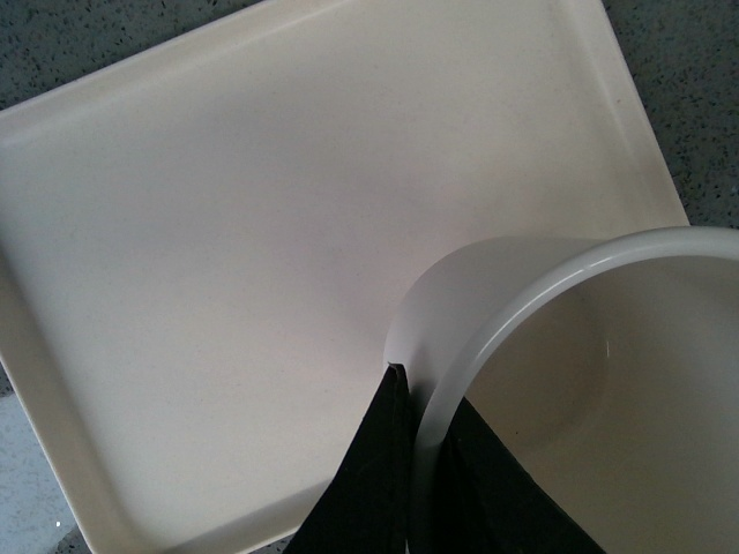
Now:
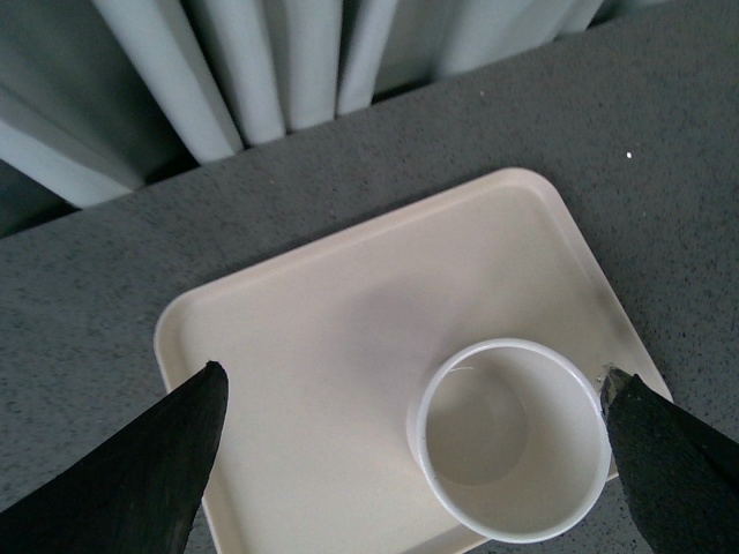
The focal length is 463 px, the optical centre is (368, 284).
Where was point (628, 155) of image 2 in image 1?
out of view
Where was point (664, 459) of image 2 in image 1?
on the gripper
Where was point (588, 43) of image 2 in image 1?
out of view
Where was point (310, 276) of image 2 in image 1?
[164, 74]
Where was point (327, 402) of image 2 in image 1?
[201, 272]
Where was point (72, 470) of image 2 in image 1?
on the gripper
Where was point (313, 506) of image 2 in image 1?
[187, 416]
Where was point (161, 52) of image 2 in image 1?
out of view
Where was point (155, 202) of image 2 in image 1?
out of view
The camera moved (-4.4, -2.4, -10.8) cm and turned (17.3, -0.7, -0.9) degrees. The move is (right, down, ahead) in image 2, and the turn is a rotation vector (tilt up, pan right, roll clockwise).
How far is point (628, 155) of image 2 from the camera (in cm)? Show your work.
Match in image 1: out of view, so can't triangulate
Depth ≈ 36.7 cm
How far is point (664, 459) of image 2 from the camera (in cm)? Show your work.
Match in image 1: it moves with the camera, so can't triangulate
Depth ≈ 8.1 cm
